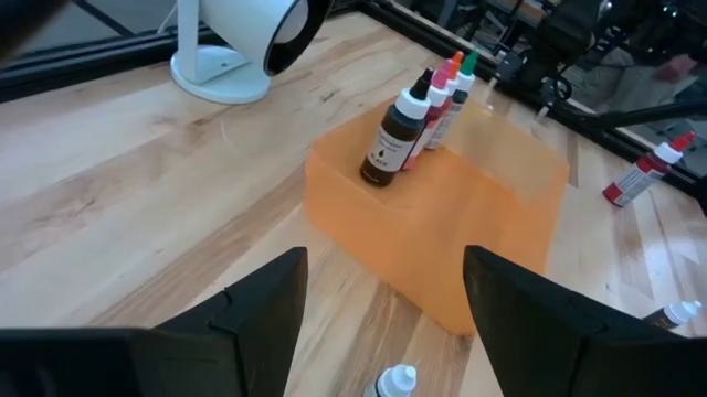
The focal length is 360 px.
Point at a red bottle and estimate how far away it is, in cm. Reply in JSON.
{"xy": [649, 169], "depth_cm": 48.2}
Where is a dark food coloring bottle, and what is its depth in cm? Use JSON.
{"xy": [403, 120], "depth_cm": 31.2}
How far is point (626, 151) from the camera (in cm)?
66.3
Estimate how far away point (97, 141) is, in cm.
29.4
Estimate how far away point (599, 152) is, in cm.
64.9
